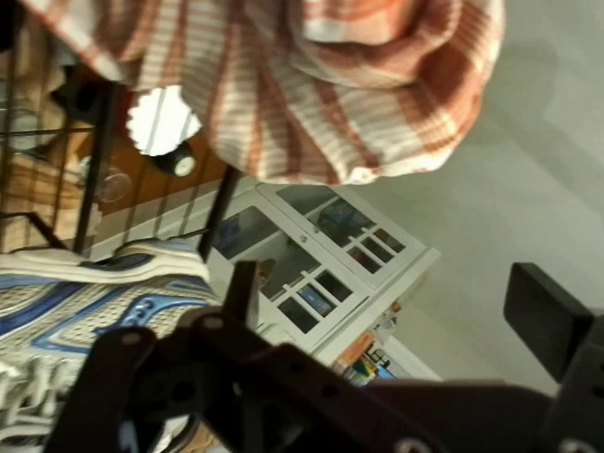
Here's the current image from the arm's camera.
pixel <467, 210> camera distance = 2.4 meters
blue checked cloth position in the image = Blue checked cloth not visible
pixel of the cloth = <290, 100>
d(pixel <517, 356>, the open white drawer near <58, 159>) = Not in view
